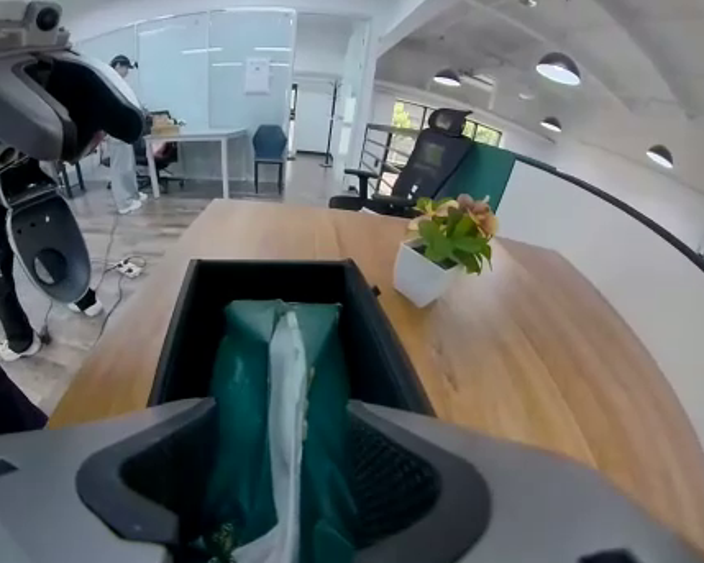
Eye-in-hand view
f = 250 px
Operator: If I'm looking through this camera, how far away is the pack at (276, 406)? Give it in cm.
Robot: 9.7 cm.
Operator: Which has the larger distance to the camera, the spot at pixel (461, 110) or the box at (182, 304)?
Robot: The spot at pixel (461, 110).
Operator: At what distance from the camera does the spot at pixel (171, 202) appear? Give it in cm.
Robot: 227.7 cm.
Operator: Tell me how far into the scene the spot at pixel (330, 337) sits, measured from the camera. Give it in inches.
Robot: 5.7 in.
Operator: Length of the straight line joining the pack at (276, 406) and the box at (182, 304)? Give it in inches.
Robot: 3.4 in.
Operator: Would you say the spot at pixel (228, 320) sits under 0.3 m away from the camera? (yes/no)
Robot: Yes.
